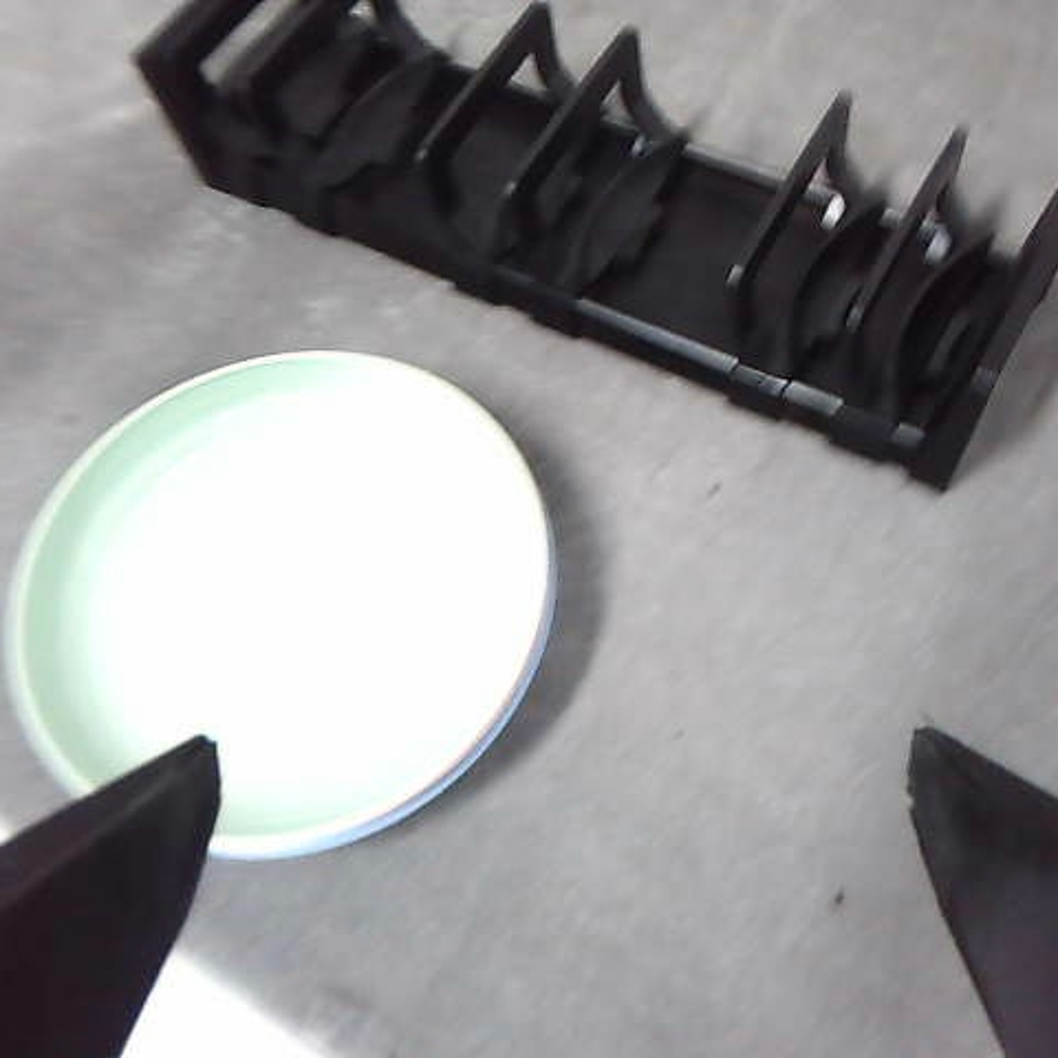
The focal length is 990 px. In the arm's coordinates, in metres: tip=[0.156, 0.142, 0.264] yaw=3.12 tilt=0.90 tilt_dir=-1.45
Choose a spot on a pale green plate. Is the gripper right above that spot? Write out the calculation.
Pale green plate: pixel (289, 567)
Spot straight below the gripper: (685, 971)
Error right in the image ≈ -0.153 m
Error up in the image ≈ 0.150 m
Image right, in the arm's axes = (cos(yaw), sin(yaw)) = (cos(3.12), sin(3.12)) = (-1.000, 0.022)
Image up, in the arm's axes = (-sin(yaw), cos(yaw)) = (-0.022, -1.000)
Move = error right × image right + error up × image up = -0.153 × (-1.000, 0.022) + 0.150 × (-0.022, -1.000) = (0.150, -0.153) m
Goal = tip + move = (0.156, 0.142) + (0.150, -0.153) = (0.306, -0.011) m
Distance to move = √(0.150² + (-0.153)²) = 0.214 m
Lined up (within 0.02 m)? 0.214 ≥ 0.02, so no
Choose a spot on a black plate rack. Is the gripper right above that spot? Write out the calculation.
Black plate rack: pixel (851, 318)
Spot straight below the gripper: (685, 971)
Error right in the image ≈ 0.074 m
Error up in the image ≈ 0.207 m
Image right, in the arm's axes = (cos(yaw), sin(yaw)) = (cos(3.12), sin(3.12)) = (-1.000, 0.022)
Image up, in the arm's axes = (-sin(yaw), cos(yaw)) = (-0.022, -1.000)
Move = error right × image right + error up × image up = 0.074 × (-1.000, 0.022) + 0.207 × (-0.022, -1.000) = (-0.079, -0.205) m
Goal = tip + move = (0.156, 0.142) + (-0.079, -0.205) = (0.077, -0.063) m
Distance to move = √((-0.079)² + (-0.205)²) = 0.220 m
Lined up (within 0.02 m)? 0.220 ≥ 0.02, so no
